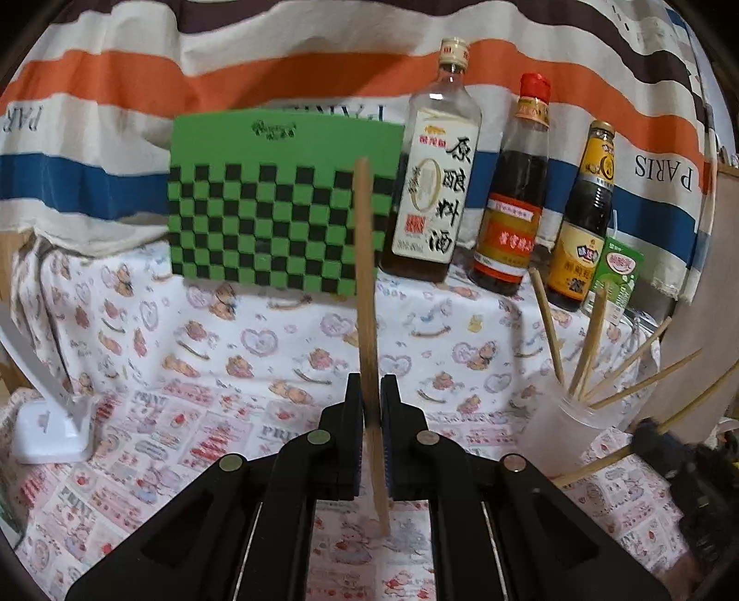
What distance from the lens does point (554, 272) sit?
28.8 centimetres

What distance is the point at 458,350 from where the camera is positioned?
10.71 inches

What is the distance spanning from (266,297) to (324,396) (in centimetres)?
12.5

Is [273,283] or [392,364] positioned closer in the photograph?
[273,283]

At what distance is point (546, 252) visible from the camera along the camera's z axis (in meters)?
0.31

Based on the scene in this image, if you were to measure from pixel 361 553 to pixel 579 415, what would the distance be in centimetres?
21.5

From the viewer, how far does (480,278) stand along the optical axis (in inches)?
11.39

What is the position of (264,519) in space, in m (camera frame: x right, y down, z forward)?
(-0.021, 0.043, 0.043)

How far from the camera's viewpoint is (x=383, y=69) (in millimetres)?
240

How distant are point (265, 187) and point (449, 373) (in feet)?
0.81

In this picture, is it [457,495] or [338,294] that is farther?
[338,294]

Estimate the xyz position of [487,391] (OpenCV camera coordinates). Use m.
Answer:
(0.142, 0.098, 0.304)

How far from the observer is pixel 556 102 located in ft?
0.70

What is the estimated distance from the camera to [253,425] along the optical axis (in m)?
0.25

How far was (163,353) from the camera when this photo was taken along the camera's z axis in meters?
0.25

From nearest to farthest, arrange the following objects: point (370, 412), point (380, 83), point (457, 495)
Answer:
1. point (457, 495)
2. point (370, 412)
3. point (380, 83)

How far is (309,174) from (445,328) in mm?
181

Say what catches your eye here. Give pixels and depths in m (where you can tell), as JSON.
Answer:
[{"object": "green checkered box", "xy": [281, 208], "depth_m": 0.182}, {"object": "wooden chopstick", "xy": [364, 277], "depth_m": 0.104}, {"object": "green drink carton", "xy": [617, 277]}]
